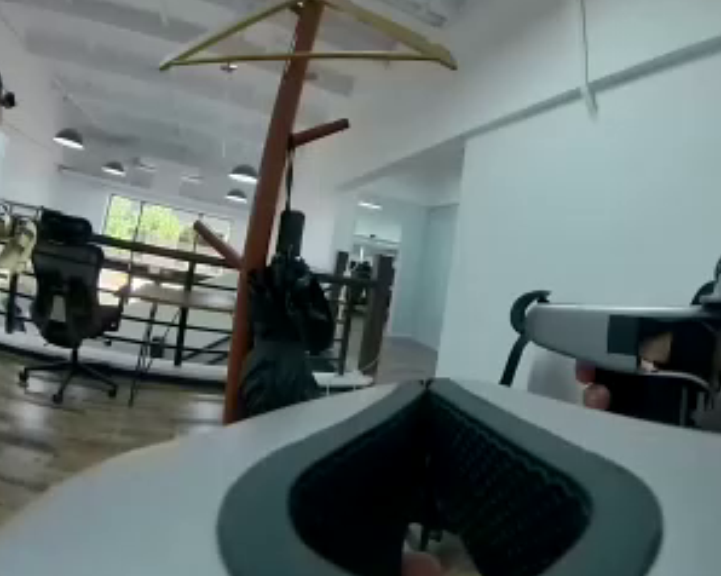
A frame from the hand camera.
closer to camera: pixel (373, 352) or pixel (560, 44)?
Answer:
pixel (560, 44)
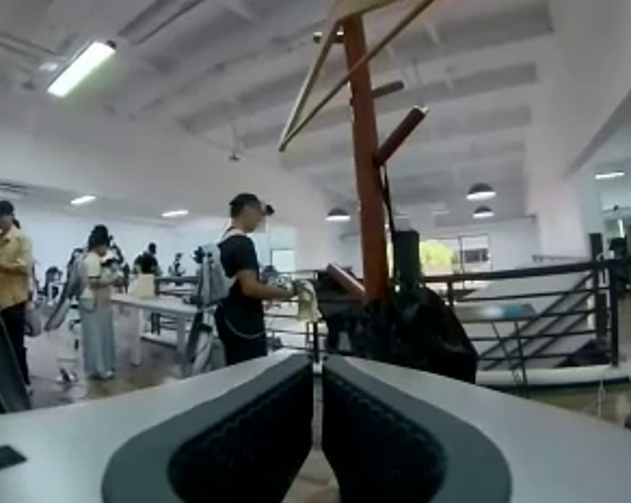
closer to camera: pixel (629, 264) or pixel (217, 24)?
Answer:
pixel (629, 264)
